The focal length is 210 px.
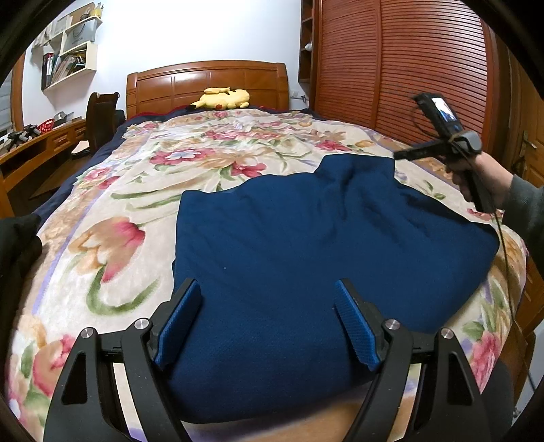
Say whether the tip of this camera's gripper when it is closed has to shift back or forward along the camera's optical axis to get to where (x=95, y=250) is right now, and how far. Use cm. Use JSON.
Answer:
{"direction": "forward", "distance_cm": 9.8}

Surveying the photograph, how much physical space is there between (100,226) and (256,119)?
3.941 ft

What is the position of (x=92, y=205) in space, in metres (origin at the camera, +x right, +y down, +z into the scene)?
(-0.368, -0.046, 0.329)

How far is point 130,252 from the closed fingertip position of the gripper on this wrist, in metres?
0.208

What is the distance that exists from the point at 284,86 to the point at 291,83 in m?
0.135

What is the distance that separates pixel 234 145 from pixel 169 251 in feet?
1.756

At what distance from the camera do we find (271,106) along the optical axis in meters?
1.700

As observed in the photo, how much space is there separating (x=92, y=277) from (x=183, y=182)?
27.6cm

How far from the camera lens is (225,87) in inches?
58.55

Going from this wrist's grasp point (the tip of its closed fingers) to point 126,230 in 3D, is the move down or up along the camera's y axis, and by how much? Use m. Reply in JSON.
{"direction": "up", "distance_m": 0.031}

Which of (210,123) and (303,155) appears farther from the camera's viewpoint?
(210,123)

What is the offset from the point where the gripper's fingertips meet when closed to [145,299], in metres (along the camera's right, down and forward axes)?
(-0.124, 0.039, 0.051)

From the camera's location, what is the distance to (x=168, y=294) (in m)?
0.191

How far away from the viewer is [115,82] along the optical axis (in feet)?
3.693

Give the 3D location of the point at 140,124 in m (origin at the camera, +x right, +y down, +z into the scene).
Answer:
(-0.874, -0.713, 1.140)

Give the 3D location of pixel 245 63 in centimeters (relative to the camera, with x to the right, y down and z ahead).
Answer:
(-18.6, -146.9, 145.5)

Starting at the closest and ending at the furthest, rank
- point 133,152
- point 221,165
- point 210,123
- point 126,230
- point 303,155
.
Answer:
point 126,230
point 221,165
point 303,155
point 133,152
point 210,123

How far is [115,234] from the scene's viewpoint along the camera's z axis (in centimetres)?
26.0

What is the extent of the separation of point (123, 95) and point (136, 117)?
1.312ft

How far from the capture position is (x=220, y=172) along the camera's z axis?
1.519 feet

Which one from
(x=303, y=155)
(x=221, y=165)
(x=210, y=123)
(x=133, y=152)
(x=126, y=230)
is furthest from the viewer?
(x=210, y=123)

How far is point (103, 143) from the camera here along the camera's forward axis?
0.893 m

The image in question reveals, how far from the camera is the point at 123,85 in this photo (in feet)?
3.859

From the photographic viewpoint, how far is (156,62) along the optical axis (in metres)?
1.191

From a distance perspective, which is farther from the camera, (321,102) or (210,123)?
(321,102)

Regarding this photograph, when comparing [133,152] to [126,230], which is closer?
[126,230]

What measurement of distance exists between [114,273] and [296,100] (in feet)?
7.085
